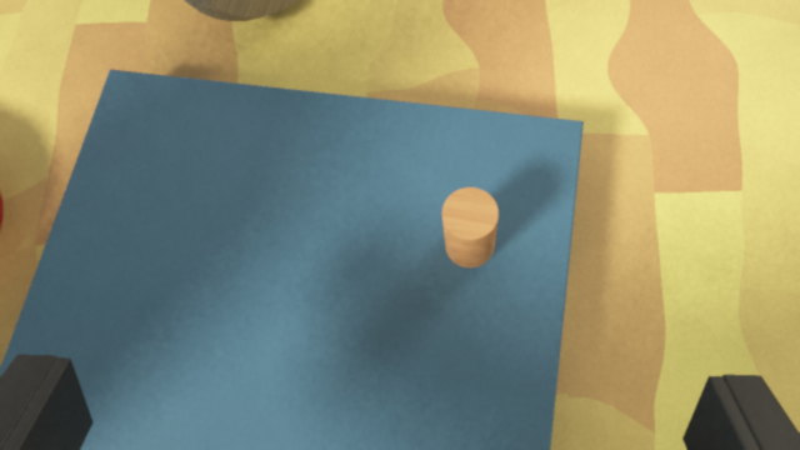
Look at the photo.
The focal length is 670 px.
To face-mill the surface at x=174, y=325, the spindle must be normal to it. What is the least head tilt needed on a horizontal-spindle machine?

90°

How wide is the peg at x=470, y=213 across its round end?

11 mm

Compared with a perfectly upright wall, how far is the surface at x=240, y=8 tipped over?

0°

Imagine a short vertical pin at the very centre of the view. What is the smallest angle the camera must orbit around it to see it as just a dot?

20°

